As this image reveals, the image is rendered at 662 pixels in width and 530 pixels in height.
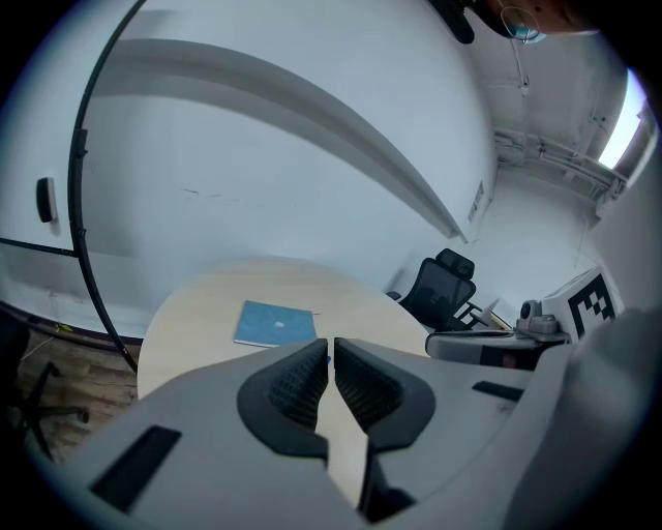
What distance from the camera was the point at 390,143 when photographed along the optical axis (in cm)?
64.4

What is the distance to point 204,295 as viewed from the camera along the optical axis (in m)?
0.407

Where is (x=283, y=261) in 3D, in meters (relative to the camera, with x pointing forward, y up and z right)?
(0.815, 0.011, -0.248)

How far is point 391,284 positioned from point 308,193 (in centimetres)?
129.6

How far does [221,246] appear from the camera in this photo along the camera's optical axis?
2.153ft

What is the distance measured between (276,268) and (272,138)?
23.18 inches

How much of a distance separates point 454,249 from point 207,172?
294.5 centimetres

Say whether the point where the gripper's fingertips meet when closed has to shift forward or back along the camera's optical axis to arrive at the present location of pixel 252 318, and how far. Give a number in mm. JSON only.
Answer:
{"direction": "forward", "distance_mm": 308}

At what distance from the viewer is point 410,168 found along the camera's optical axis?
823mm

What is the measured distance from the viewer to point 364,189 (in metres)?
0.895

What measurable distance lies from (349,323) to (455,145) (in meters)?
1.570

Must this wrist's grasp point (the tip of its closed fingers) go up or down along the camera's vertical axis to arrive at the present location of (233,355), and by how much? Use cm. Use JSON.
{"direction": "down", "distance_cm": 16.0}

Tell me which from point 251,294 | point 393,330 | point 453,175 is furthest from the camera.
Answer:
point 453,175

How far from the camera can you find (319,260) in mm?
982

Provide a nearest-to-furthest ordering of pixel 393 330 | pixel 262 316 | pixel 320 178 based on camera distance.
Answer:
pixel 262 316, pixel 393 330, pixel 320 178

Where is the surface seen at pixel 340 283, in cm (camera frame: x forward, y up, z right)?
(81.8, -10.5, 5.5)

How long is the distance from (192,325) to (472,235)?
318.5 centimetres

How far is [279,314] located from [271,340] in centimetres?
10.5

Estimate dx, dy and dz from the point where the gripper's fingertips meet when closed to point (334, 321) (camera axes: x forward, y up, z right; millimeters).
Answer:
(428, -154, 7)

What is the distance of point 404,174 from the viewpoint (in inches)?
37.90

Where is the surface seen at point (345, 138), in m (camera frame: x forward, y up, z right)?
(0.681, 0.650, 0.081)

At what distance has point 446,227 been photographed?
1712mm

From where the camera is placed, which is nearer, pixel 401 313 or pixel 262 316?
pixel 262 316

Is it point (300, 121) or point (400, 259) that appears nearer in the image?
point (300, 121)

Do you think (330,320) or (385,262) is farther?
(385,262)

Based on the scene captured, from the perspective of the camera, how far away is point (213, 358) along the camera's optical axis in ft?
0.880

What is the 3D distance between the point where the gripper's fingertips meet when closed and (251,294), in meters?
0.485
